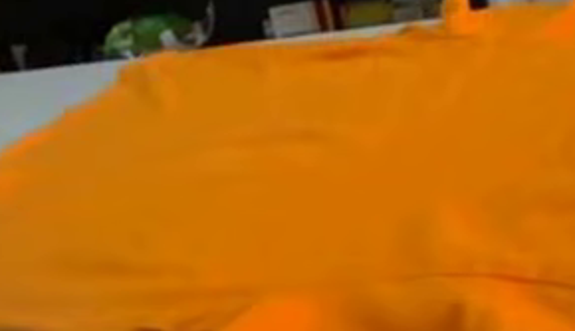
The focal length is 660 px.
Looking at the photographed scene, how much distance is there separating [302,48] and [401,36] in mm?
102

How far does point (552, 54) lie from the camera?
49.7cm

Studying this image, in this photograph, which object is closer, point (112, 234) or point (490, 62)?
point (112, 234)

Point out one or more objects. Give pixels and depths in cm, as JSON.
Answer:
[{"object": "shirt", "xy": [375, 177], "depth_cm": 40.2}]

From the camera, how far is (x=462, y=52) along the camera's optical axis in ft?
1.803

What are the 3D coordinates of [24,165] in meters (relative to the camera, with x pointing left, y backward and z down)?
(0.204, -0.577, 0.002)

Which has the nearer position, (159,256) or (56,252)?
(159,256)

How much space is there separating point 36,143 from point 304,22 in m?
1.445

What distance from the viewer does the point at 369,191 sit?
0.388 meters

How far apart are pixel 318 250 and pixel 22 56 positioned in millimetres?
2210

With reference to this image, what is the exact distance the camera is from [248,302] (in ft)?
1.046

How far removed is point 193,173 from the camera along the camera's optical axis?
0.480 meters

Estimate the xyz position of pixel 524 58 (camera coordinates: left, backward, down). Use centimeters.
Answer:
(-18.8, -50.7, -8.6)

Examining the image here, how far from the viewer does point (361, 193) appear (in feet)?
1.276

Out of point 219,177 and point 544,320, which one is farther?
point 219,177

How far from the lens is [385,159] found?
1.377 feet

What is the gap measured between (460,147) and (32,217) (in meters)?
0.292

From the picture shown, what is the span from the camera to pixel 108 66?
81.9 cm
